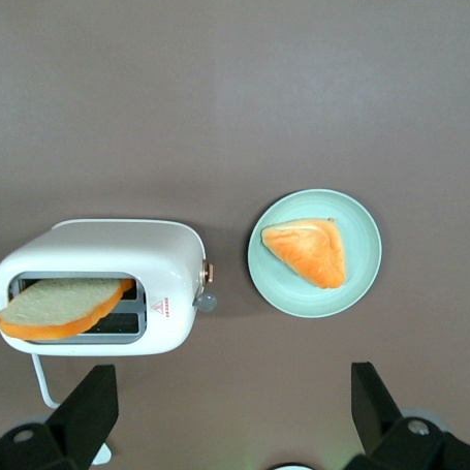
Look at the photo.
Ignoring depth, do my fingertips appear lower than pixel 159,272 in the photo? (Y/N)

Y

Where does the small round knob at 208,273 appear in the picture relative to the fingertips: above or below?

above

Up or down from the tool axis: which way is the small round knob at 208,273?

down

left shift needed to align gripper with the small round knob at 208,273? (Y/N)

Y

